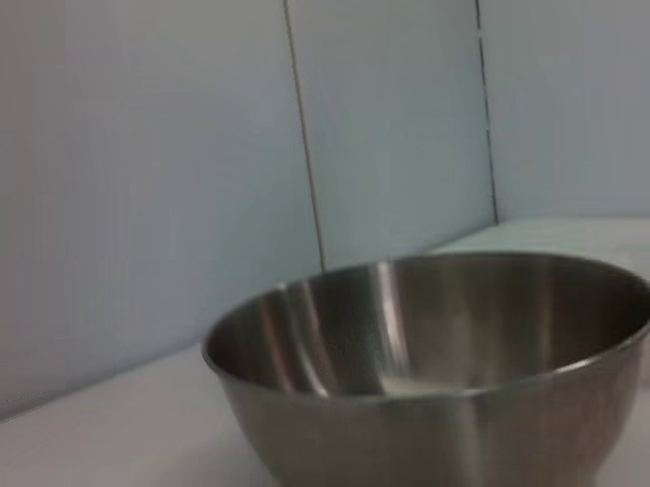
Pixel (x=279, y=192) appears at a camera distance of 66 cm.
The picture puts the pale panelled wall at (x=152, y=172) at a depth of 56 cm.
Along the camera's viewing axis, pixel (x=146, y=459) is 39 cm out.
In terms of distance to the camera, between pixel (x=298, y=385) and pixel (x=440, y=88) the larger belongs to pixel (x=440, y=88).
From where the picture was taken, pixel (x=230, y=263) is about 63 cm away.
